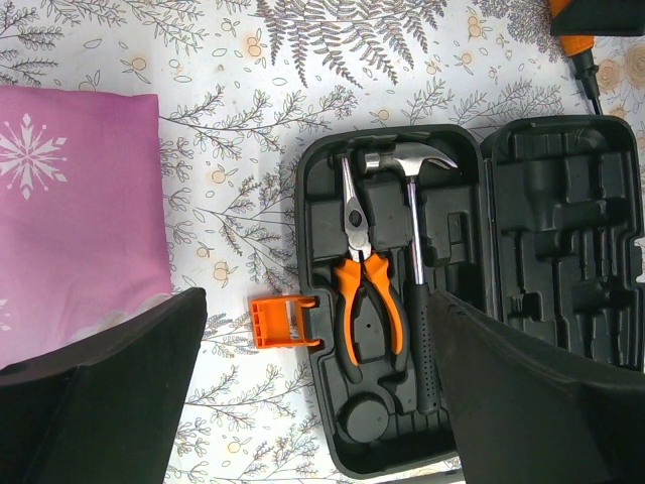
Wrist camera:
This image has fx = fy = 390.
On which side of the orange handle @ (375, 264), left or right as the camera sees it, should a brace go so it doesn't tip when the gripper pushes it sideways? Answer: Right
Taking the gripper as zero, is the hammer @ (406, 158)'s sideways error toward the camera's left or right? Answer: Right
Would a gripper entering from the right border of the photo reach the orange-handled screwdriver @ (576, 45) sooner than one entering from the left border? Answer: Yes
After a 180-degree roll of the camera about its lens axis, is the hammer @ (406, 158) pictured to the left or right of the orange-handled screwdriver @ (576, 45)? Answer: Right
